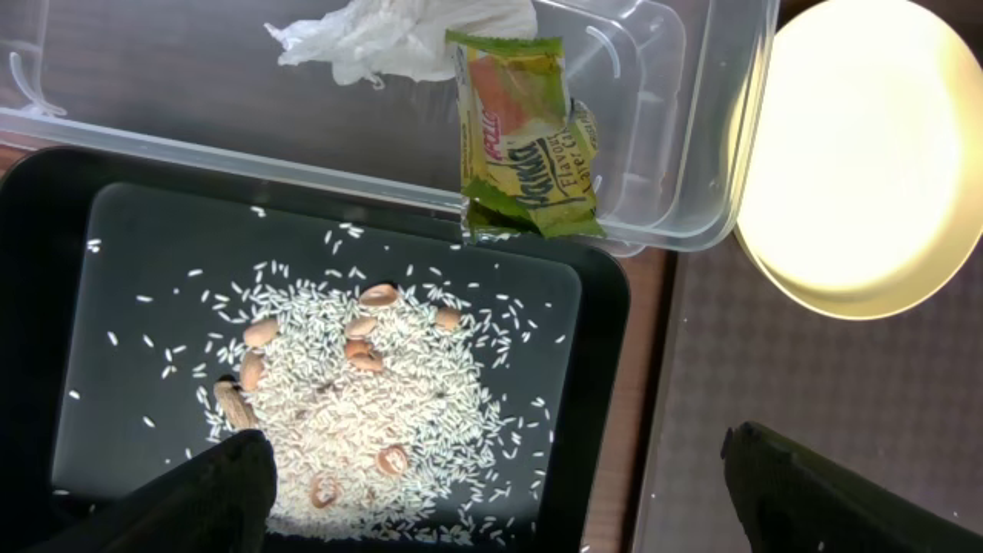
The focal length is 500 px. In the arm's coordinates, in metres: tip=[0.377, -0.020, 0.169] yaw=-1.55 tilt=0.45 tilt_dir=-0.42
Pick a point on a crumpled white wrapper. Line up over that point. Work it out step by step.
Crumpled white wrapper: pixel (370, 39)
Spot straight below the gripper: (427, 325)
Error right in the image ≈ -0.027 m
Error up in the image ≈ 0.130 m
Image right, in the arm's axes = (cos(yaw), sin(yaw)) = (cos(-1.55), sin(-1.55)) = (0.021, -1.000)
Image up, in the arm's axes = (-sin(yaw), cos(yaw)) = (1.000, 0.021)
Move = error right · image right + error up · image up = -0.027 · (0.021, -1.000) + 0.130 · (1.000, 0.021) = (0.129, 0.030) m
Target = tip + move = (0.377, -0.020) + (0.129, 0.030) = (0.506, 0.010) m
Length of the move = √(0.129² + 0.030²) = 0.132 m
Lined up already (within 0.02 m)? 0.132 ≥ 0.02, so no
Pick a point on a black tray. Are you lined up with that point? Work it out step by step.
Black tray: pixel (592, 331)
Spot straight below the gripper: (427, 325)
Error right in the image ≈ 0.088 m
Error up in the image ≈ -0.004 m
Image right, in the arm's axes = (cos(yaw), sin(yaw)) = (cos(-1.55), sin(-1.55)) = (0.021, -1.000)
Image up, in the arm's axes = (-sin(yaw), cos(yaw)) = (1.000, 0.021)
Move = error right · image right + error up · image up = 0.088 · (0.021, -1.000) + (-0.004) · (1.000, 0.021) = (-0.002, -0.088) m
Target = tip + move = (0.377, -0.020) + (-0.002, -0.088) = (0.375, -0.108) m
Length of the move = √((-0.002)² + (-0.088)²) = 0.088 m
Lined up (within 0.02 m)? 0.088 ≥ 0.02, so no
